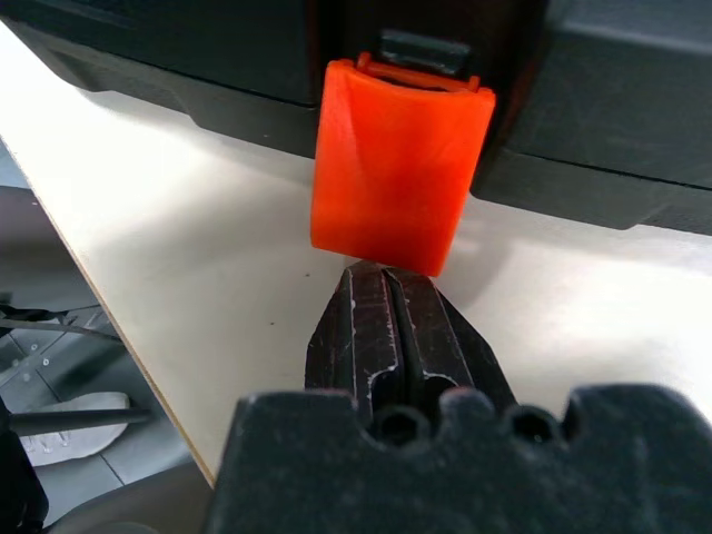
Which of the small orange latch located at (x=398, y=162) and the spot at (x=239, y=316) is the camera farther from? -> spot at (x=239, y=316)
Depth to the spot at (x=541, y=159), please. Use centimeters. Leave out the unit. -> 8.0
Need depth of the spot at (x=257, y=88) from the camera. Use centimeters. Leave out the unit. -> 8.3
The spot at (x=181, y=244) is how far from the camera? Use centimeters. Leave out the unit. -> 11.6
Please tell me the depth of the spot at (x=536, y=283) as seen from the camera. Use centimeters. Leave out the unit. -> 10.9
Give me the range from the camera to the spot at (x=296, y=267). Use centimeters. Leave out the unit. -> 11.1
